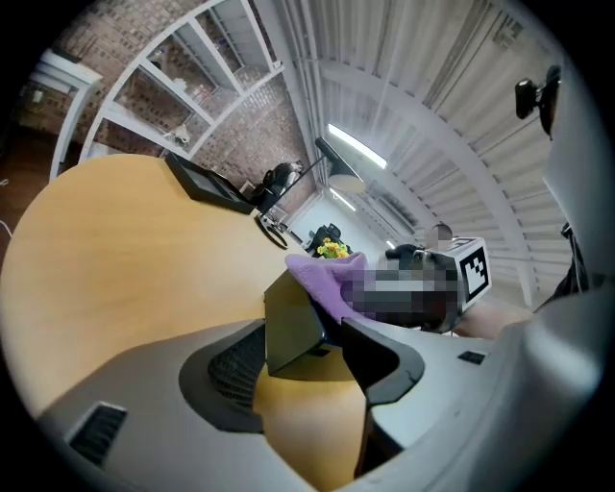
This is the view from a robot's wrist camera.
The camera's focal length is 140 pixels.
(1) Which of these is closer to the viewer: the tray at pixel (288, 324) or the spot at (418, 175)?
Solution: tray at pixel (288, 324)
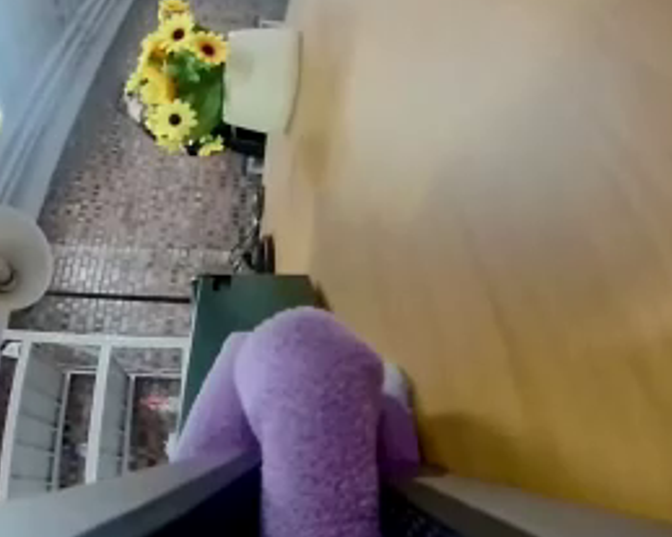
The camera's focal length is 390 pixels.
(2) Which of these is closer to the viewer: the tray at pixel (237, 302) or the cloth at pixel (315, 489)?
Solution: cloth
